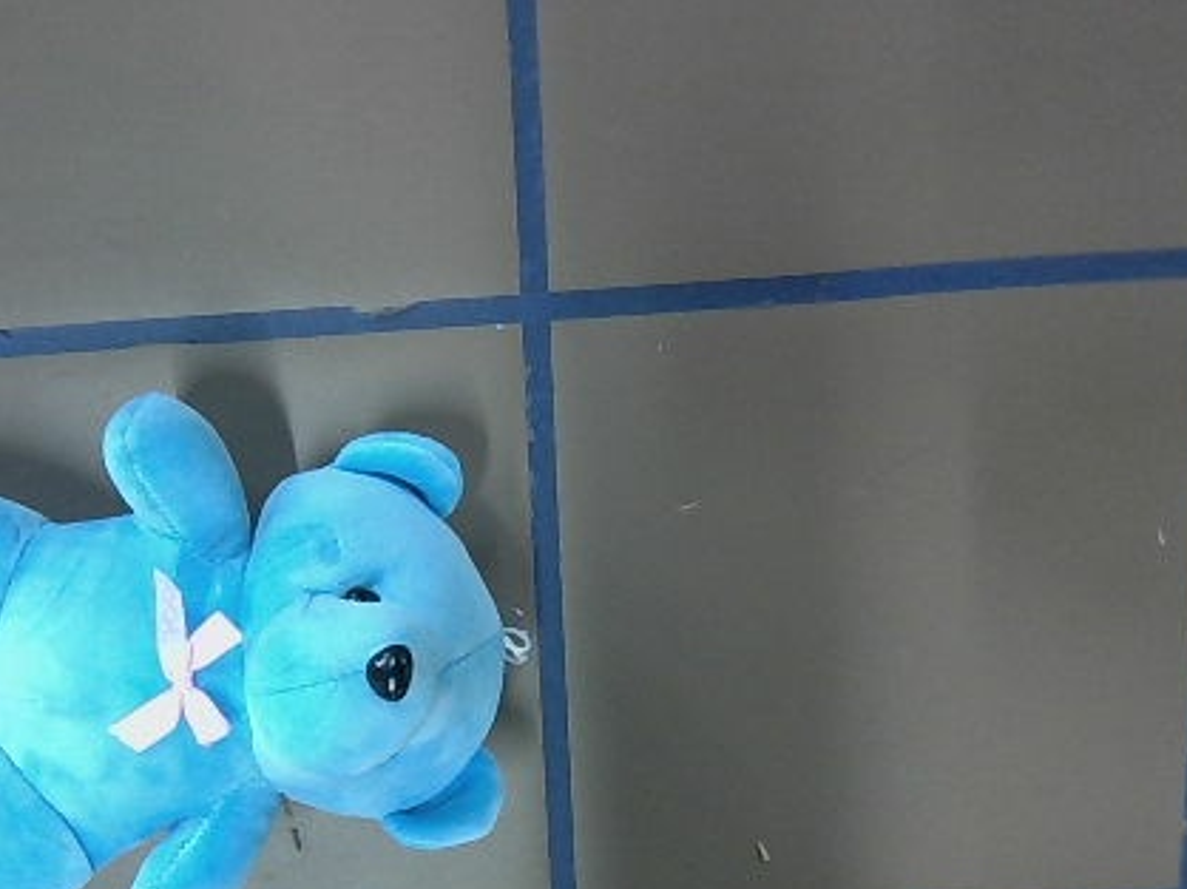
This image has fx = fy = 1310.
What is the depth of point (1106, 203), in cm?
44.8
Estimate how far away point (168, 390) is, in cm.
46.6
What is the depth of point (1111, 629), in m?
0.473
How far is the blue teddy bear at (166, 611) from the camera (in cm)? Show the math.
Physical size ≈ 16.0 cm
Edges: (115, 415), (238, 888)
Apparent size = √((238 - 115)² + (888 - 415)²) = 489 px
Depth = focal length · physical size / apparent size = 1310 · 16.0 / 489 = 42.9 cm
